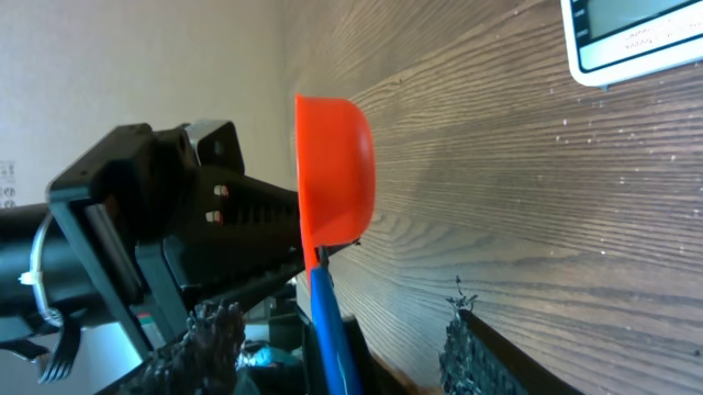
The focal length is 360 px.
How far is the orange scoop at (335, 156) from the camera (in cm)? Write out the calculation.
Actual span ≈ 5.7 cm
Opposite edges: (333, 99), (339, 243)
Span in pixels = √((339 − 333)² + (243 − 99)²) = 144 px
Distance from the camera = focal length × actual span ÷ span in pixels = 360 × 5.7 ÷ 144 = 14.2 cm
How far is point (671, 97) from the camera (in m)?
0.169
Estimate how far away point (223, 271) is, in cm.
13.8
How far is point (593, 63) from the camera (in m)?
0.185
